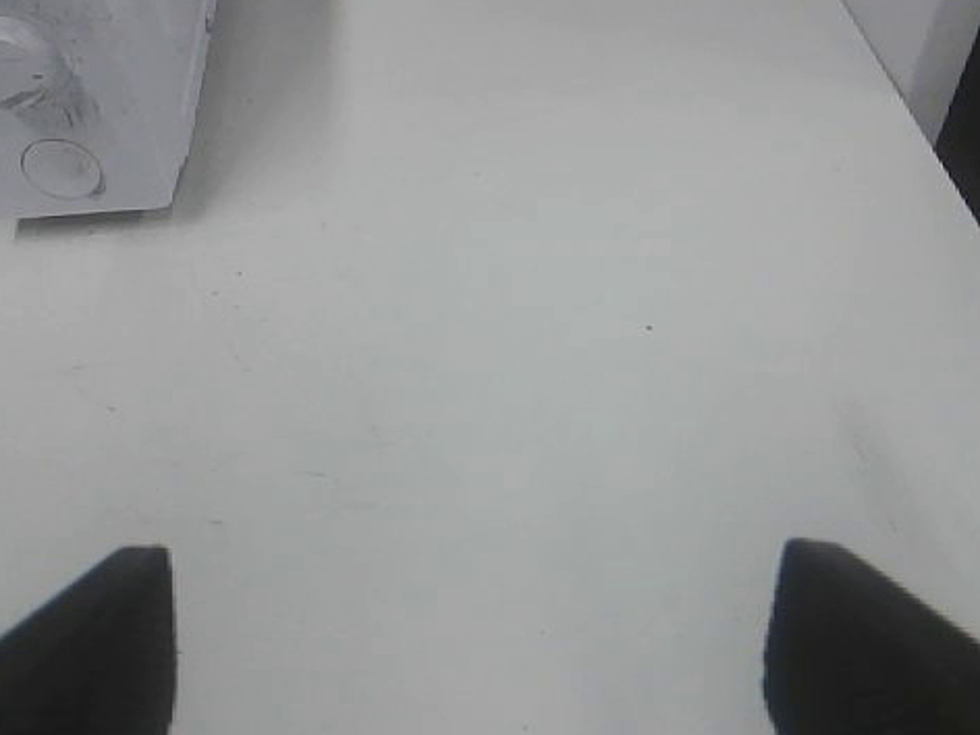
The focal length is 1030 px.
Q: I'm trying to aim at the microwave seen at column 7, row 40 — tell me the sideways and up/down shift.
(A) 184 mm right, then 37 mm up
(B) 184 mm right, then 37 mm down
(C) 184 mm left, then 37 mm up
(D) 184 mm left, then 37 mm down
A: (C) 184 mm left, then 37 mm up
